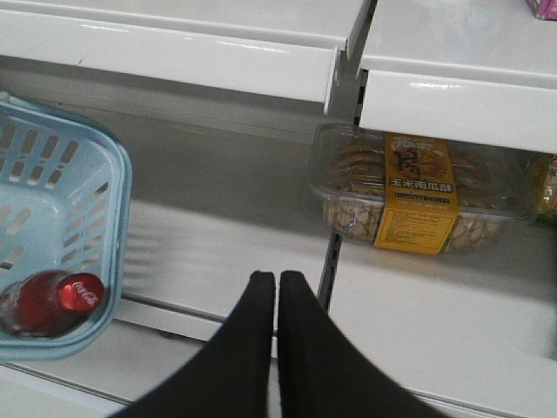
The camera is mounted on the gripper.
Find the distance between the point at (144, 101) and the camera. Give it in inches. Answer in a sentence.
The z-distance from the camera to the point at (144, 101) is 29.0 inches.
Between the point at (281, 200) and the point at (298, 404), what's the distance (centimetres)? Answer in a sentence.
In the real scene, the point at (281, 200) and the point at (298, 404) are separated by 52.5 centimetres, point to point.
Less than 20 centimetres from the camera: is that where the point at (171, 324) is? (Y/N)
N.
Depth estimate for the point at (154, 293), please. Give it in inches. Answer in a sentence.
The point at (154, 293) is at a depth of 18.4 inches.
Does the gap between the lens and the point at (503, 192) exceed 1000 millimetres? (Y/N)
N.
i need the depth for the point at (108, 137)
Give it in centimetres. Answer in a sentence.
Measured from the camera, the point at (108, 137) is 39.1 centimetres away.
